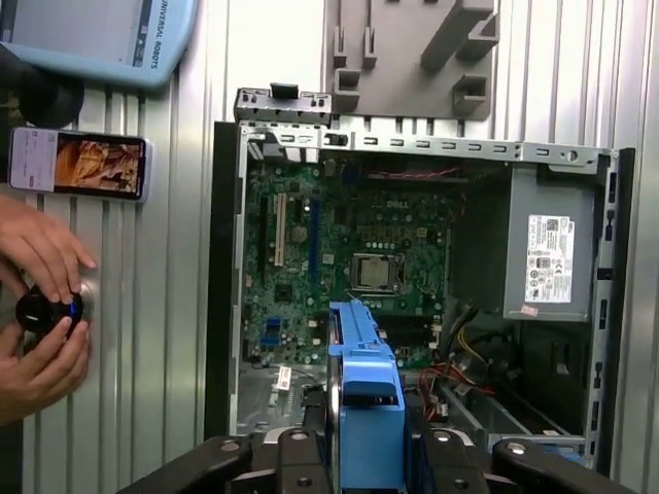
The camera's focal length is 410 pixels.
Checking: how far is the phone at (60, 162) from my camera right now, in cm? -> 48.5 cm
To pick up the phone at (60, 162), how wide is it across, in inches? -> 2.9 in
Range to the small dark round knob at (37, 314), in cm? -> 45.5 cm
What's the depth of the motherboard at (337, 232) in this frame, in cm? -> 49.9 cm
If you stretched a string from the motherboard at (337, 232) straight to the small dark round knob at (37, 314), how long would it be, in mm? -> 355 mm
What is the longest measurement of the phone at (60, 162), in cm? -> 16.7 cm
